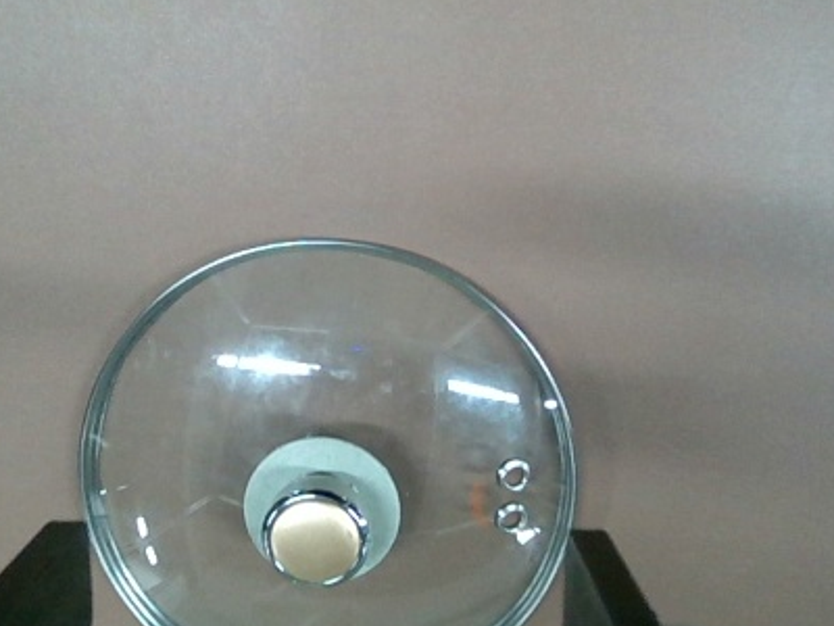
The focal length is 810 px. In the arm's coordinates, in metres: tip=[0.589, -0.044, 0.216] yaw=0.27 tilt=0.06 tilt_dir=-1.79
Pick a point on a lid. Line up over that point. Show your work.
Lid: at (332, 364)
Where the gripper would land: (372, 333)
Gap right in the picture ≈ -0.019 m
Gap up in the picture ≈ -0.015 m
Picture right, in the arm's axes = (cos(yaw), sin(yaw)) = (cos(0.27), sin(0.27)) = (0.964, 0.267)
Picture up, in the arm's axes = (-sin(yaw), cos(yaw)) = (-0.267, 0.964)
Move = gap right × picture right + gap up × picture up = -0.019 × (0.964, 0.267) + (-0.015) × (-0.267, 0.964) = (-0.014, -0.020) m
Goal = tip + move = (0.589, -0.044) + (-0.014, -0.020) = (0.575, -0.064) m
Length of the move = √((-0.014)² + (-0.020)²) = 0.024 m
Lined up before the move (within 0.02 m)? 0.024 ≥ 0.02, so no
